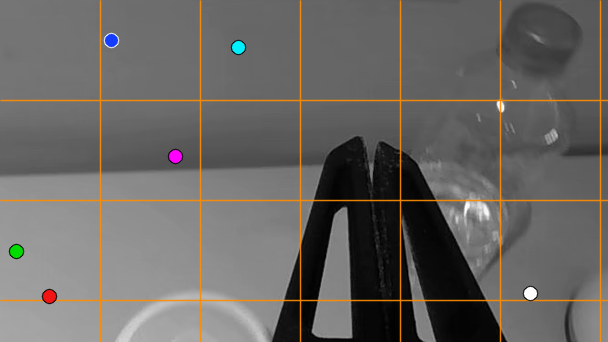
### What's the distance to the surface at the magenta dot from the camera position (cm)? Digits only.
45.4

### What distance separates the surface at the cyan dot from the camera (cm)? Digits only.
38.4

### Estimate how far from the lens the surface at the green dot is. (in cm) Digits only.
37.2

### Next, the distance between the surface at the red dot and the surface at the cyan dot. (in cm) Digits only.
19.1

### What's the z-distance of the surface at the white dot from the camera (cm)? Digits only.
38.7

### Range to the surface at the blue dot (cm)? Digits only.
36.9

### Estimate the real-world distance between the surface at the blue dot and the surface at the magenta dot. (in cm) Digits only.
11.2

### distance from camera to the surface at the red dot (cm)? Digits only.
35.6

